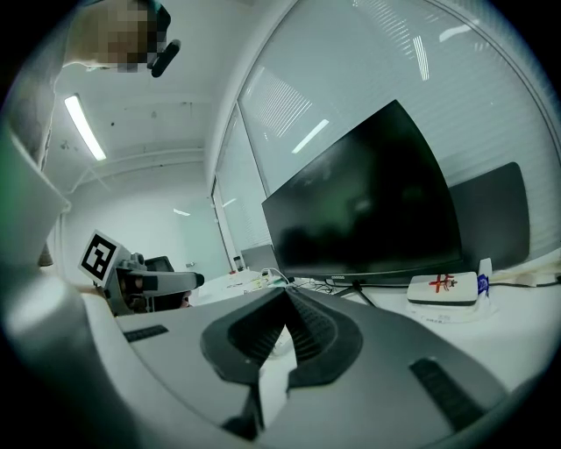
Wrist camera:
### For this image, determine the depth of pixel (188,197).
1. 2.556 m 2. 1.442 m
1

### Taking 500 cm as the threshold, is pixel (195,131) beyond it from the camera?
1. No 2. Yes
1

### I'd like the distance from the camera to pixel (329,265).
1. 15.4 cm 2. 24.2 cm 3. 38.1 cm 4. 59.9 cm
3

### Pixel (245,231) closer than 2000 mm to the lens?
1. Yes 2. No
1

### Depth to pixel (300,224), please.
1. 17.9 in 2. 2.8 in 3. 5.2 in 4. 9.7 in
1

